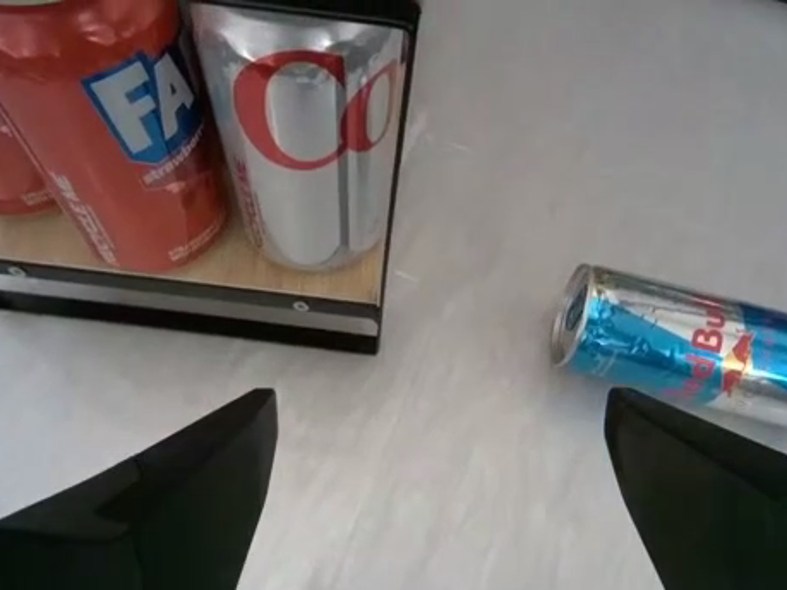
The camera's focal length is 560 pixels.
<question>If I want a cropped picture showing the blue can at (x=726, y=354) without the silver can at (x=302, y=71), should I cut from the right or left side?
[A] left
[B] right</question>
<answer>[A]</answer>
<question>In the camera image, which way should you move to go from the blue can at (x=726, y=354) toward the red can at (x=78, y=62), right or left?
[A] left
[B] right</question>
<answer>[A]</answer>
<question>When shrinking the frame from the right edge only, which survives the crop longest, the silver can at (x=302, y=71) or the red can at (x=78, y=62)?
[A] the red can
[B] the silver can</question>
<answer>[A]</answer>
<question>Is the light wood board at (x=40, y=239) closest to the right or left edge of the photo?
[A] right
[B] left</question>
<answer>[B]</answer>
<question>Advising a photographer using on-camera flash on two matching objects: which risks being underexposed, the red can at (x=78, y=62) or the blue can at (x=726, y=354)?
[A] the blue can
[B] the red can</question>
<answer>[A]</answer>
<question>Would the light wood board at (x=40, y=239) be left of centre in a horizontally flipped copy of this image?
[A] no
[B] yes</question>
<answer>[A]</answer>
